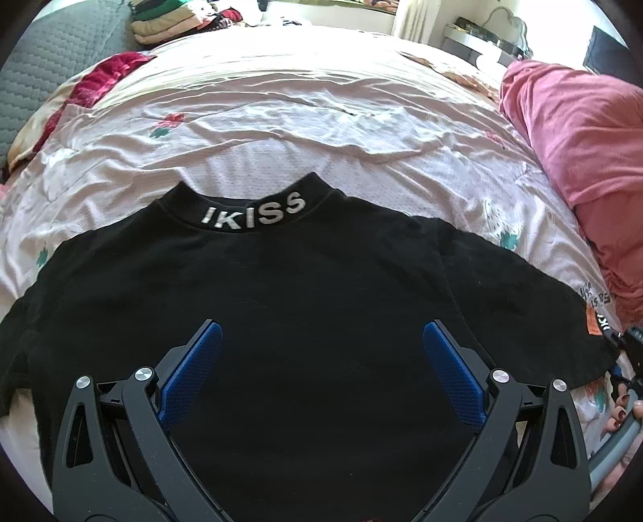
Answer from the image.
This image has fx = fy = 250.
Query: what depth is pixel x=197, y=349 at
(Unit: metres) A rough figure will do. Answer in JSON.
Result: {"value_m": 0.09}
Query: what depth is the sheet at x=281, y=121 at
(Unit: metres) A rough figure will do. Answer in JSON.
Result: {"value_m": 0.30}
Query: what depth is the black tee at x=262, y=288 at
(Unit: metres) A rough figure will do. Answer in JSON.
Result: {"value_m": 0.18}
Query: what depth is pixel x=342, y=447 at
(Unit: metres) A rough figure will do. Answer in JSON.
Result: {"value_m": 0.12}
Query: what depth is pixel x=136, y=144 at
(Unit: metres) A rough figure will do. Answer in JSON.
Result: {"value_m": 0.26}
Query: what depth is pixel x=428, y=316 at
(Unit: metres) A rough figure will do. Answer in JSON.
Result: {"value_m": 0.17}
